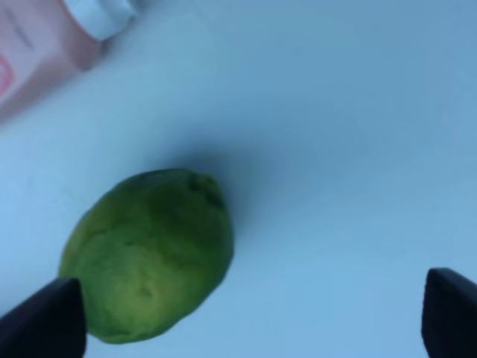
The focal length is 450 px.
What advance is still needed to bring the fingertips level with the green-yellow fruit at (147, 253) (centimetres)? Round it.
3 cm.

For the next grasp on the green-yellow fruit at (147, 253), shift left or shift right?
Left.

